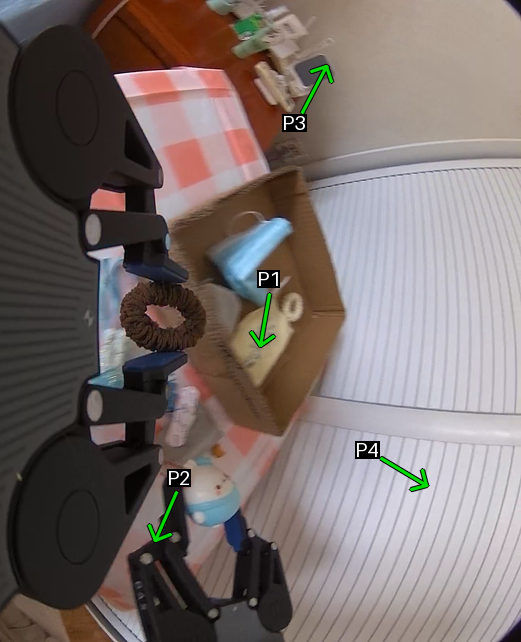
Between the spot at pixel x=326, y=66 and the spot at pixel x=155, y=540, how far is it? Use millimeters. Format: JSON {"result_mm": 781}
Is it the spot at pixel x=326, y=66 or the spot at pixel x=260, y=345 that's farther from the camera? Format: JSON {"result": "spot at pixel x=326, y=66"}
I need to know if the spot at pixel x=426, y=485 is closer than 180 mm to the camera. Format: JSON {"result": false}
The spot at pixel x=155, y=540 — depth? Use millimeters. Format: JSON {"result_mm": 146}
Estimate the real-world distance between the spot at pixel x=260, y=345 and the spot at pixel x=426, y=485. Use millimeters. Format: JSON {"result_mm": 348}
